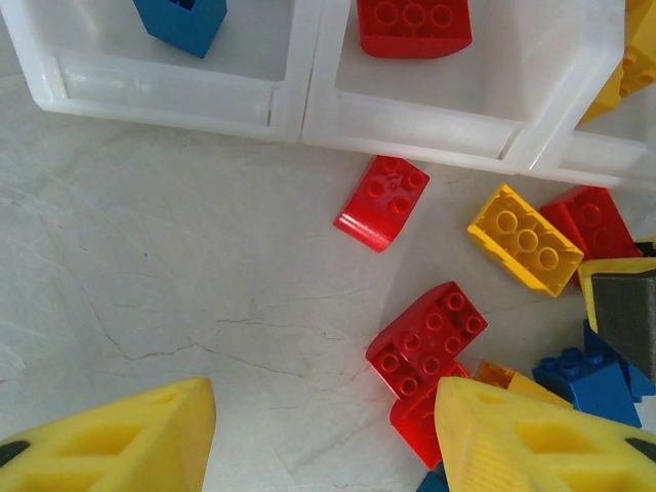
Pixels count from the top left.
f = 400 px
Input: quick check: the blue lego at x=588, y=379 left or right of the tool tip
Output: Right.
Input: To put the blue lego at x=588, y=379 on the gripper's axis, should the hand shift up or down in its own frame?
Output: Down.
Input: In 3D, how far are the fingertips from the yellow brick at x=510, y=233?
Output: 174 mm.
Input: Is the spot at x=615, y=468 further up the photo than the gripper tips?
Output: No.
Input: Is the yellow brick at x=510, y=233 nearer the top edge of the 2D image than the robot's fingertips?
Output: Yes.
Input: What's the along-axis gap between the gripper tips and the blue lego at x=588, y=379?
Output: 91 mm.
